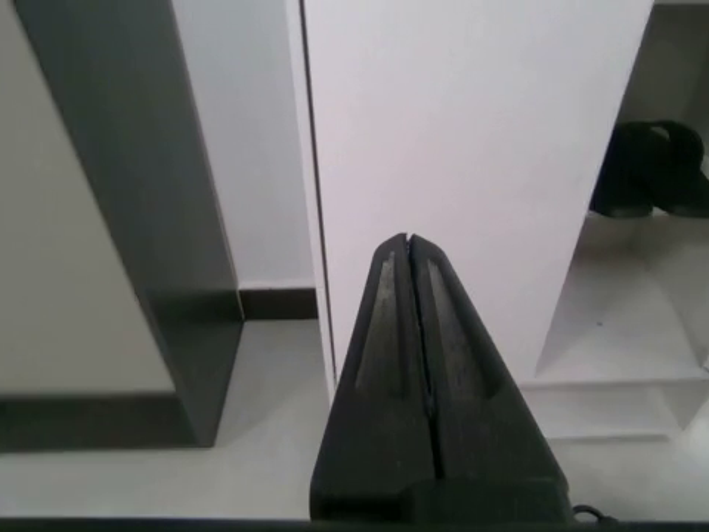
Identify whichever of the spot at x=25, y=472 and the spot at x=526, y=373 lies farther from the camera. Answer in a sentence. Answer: Given the spot at x=25, y=472 and the spot at x=526, y=373, the farther one from the lens is the spot at x=25, y=472.
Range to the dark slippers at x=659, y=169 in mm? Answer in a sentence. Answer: Judging by eye, the dark slippers at x=659, y=169 are 523 mm from the camera.
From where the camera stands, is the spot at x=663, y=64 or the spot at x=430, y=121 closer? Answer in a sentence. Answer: Of the spot at x=663, y=64 and the spot at x=430, y=121, the lower depth value goes to the spot at x=430, y=121.
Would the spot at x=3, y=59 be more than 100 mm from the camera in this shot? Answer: yes
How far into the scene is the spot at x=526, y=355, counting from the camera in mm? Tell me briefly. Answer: The depth of the spot at x=526, y=355 is 549 mm.
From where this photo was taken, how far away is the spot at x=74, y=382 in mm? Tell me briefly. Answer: The depth at the spot at x=74, y=382 is 567 mm.
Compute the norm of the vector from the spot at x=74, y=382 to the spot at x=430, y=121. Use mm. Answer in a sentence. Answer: The distance from the spot at x=74, y=382 to the spot at x=430, y=121 is 489 mm.
